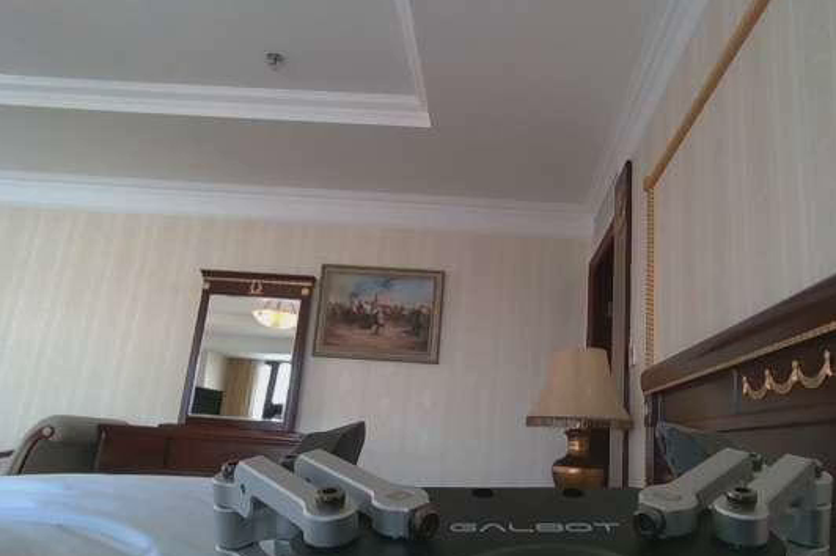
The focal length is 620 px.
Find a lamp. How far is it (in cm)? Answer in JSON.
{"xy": [278, 313], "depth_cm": 388.4}
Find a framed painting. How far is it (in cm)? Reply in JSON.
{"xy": [381, 313], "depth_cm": 391.3}
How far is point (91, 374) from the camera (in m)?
3.844
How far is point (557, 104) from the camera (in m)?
2.916
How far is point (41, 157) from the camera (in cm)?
383.5
